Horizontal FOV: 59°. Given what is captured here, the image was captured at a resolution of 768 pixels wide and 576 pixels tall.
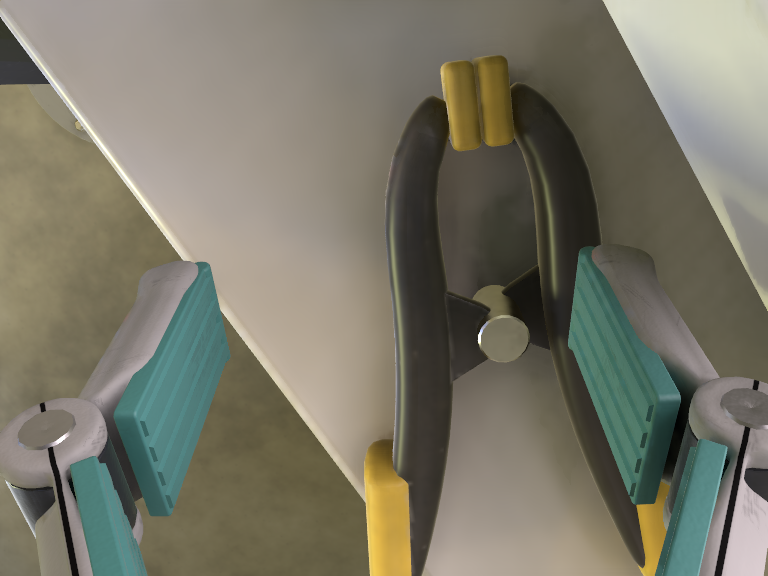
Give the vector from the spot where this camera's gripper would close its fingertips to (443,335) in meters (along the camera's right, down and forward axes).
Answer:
(0.013, 0.005, 0.040)

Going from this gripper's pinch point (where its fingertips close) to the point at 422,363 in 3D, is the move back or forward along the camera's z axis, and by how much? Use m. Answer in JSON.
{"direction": "forward", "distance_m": 0.042}

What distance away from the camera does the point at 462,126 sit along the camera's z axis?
15.7 cm

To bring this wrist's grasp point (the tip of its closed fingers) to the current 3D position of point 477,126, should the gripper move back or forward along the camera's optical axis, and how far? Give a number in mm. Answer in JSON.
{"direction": "forward", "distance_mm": 21}

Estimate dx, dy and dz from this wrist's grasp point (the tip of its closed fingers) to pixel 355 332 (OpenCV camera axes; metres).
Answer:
(-0.011, 0.005, 0.065)

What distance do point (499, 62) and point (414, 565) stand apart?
0.140m

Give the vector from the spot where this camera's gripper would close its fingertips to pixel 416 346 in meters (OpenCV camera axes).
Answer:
(0.006, 0.007, 0.040)

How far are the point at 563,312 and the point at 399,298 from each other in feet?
0.136

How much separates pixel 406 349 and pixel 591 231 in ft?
0.179

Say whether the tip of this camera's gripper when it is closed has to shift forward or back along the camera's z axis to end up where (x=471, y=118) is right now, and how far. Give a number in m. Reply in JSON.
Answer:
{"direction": "forward", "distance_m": 0.020}

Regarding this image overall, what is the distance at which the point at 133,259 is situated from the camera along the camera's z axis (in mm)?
1386

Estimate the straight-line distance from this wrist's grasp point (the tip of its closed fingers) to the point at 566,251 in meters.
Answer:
0.055

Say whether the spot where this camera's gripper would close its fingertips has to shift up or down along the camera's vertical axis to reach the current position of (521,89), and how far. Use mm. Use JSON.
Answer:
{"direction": "up", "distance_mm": 54}

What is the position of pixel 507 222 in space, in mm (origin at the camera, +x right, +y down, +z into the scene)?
(34, -18, 189)

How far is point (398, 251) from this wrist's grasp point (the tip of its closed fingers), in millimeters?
37

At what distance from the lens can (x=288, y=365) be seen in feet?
0.673

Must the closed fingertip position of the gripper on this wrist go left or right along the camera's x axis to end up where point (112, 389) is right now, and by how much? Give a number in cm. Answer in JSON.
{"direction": "left", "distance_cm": 4.5}

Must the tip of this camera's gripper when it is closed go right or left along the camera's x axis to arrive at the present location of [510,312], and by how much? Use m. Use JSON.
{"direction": "right", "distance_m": 0.030}

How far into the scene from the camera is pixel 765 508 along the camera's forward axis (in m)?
0.092

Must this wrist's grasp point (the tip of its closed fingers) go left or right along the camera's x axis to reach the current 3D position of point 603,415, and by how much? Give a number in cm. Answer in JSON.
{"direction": "right", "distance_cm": 3.7}
